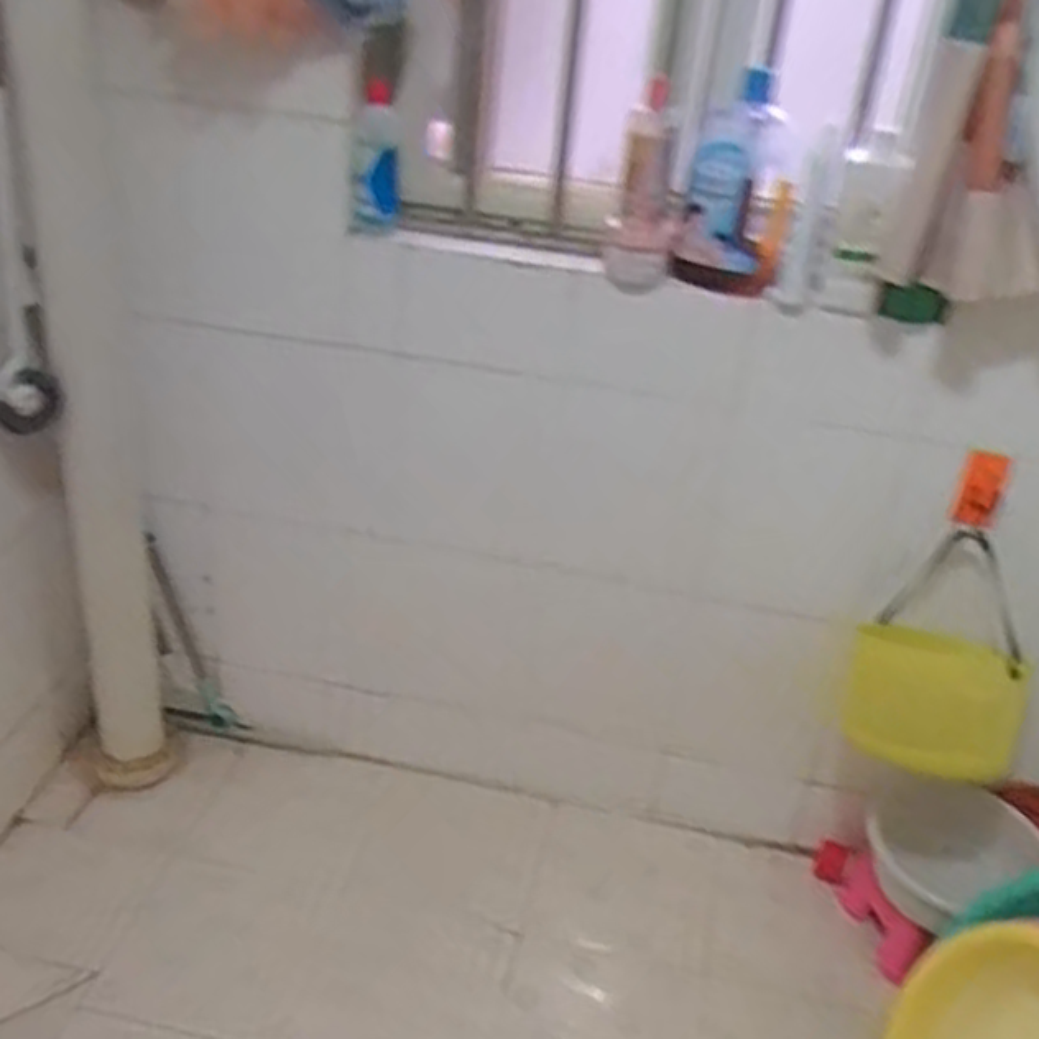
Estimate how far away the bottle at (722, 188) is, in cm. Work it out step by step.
Edges: (745, 69), (727, 284)
True size ≈ 28.0 cm
Apparent size = sqrt((745 - 727)^2 + (284 - 69)^2) = 216 px
Focal length ≈ 1100 px
Distance from the camera = focal length * true size / apparent size = 1100 * 28.0 / 216 = 142.6 cm
